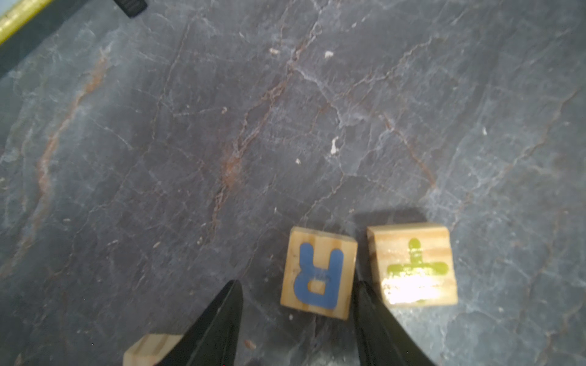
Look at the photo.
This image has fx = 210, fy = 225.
Operator: Is the cube near (x=153, y=346) in the direction the gripper goes when it moves right in the camera image?
Robot: no
Operator: Shove the cube near (x=153, y=346) away from the block near (x=318, y=278): does it go right or left in this picture?
Robot: left
Operator: Sorting the block near (x=318, y=278) and the cube near (x=153, y=346) by pixel row counted from the top, largest first, which ends up first in the list: the block near (x=318, y=278) or the cube near (x=153, y=346)?
Robot: the cube
